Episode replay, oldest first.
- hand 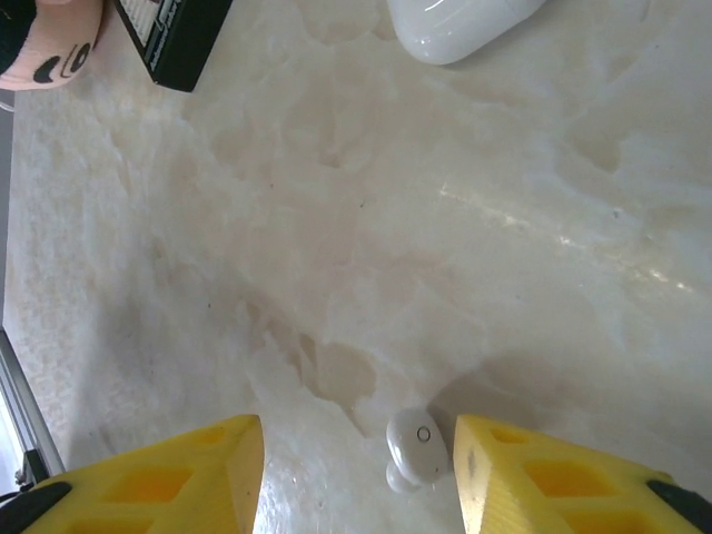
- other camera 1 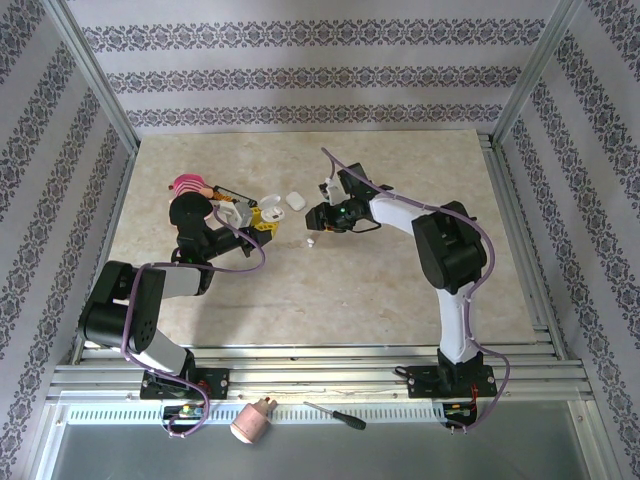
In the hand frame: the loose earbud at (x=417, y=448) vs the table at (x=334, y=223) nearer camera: the loose earbud
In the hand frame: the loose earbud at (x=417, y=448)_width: 1.6cm
